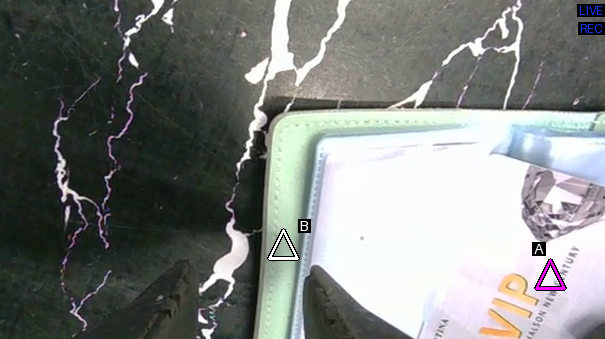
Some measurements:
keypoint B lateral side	right
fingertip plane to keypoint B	17mm
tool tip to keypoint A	93mm
